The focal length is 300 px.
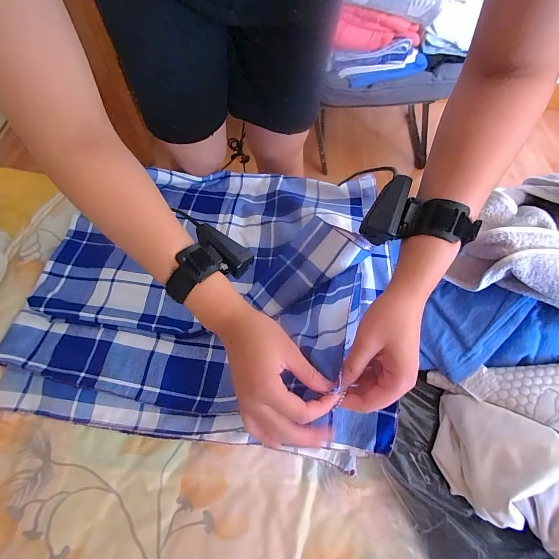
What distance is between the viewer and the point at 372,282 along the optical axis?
1.528 feet

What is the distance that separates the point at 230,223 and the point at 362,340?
1.285 ft

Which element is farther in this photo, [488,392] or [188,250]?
[488,392]

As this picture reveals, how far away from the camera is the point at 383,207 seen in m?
0.302

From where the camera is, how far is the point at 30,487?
0.380m

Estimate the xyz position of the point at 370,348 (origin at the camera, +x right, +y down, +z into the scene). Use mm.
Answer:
(81, 62, 272)

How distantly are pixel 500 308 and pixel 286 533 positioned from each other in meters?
0.401

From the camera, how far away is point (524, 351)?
0.394m

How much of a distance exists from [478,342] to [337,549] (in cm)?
31.8

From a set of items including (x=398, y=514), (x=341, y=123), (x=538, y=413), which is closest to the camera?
(x=538, y=413)

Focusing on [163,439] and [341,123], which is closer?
[163,439]

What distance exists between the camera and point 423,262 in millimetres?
277

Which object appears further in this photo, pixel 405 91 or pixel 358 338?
pixel 405 91

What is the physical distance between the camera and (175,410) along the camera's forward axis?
16.66 inches

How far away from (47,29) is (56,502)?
19.86 inches

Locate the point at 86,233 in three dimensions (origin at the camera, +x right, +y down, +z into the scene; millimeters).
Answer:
(-370, -88, 565)

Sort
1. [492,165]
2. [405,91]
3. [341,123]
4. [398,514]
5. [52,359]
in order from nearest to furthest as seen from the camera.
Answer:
[492,165]
[398,514]
[52,359]
[405,91]
[341,123]

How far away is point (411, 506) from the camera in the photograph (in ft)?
1.221

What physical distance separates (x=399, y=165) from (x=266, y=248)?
1042mm

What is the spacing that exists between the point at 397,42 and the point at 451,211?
90.5 centimetres

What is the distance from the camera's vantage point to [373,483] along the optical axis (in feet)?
1.336

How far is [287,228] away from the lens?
55.3 cm

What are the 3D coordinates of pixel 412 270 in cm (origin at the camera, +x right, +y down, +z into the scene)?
(12.2, -0.8, 27.9)
